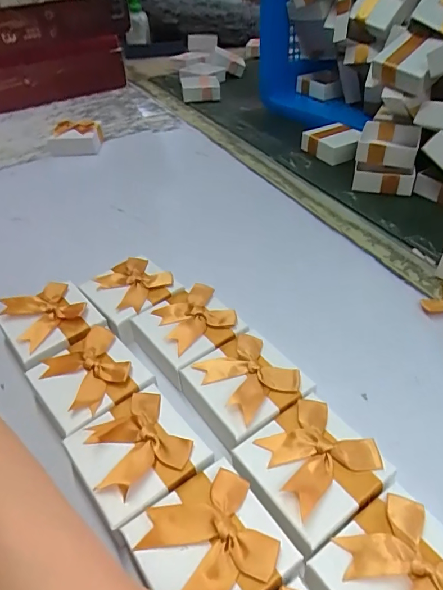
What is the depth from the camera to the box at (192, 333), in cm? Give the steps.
Edge pixels: (150, 359), (219, 300)
Physical size across the view ≈ 7.4 cm
Apparent size = √((219 − 150)² + (359 − 300)²) = 91 px
Focal length ≈ 440 px
Distance from the camera = focal length × physical size ÷ apparent size = 440 × 7.4 ÷ 91 = 35.8 cm
